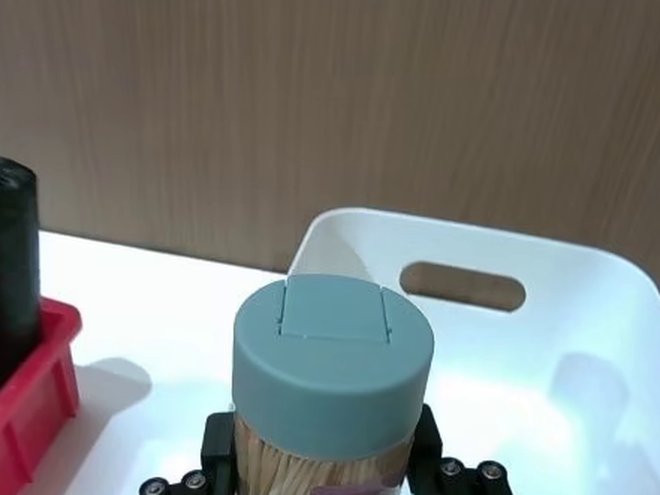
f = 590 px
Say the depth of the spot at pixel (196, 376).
roughly 399 millimetres
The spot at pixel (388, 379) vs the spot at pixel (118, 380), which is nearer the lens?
the spot at pixel (388, 379)
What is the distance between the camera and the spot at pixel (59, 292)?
roughly 461 millimetres
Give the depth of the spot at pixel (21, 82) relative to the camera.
roughly 451 millimetres
